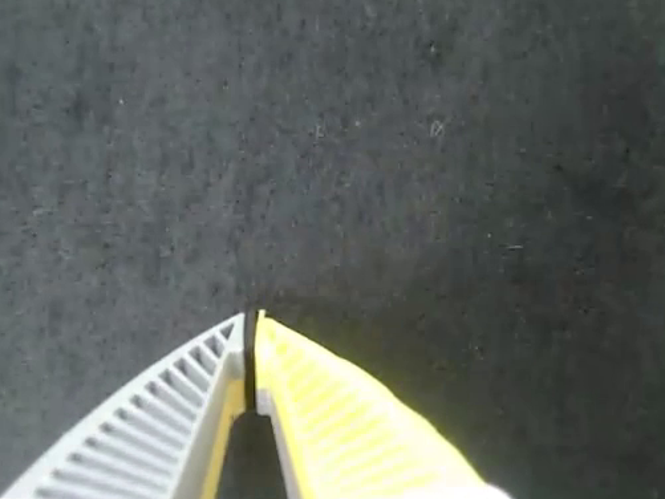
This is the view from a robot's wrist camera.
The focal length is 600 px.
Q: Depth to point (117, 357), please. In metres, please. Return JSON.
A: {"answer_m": 0.132}
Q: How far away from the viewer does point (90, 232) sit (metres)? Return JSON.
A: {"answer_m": 0.133}
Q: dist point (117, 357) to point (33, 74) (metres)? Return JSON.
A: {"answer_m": 0.068}
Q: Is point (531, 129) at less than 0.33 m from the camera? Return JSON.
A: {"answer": true}
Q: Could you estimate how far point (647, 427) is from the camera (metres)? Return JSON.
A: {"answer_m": 0.140}
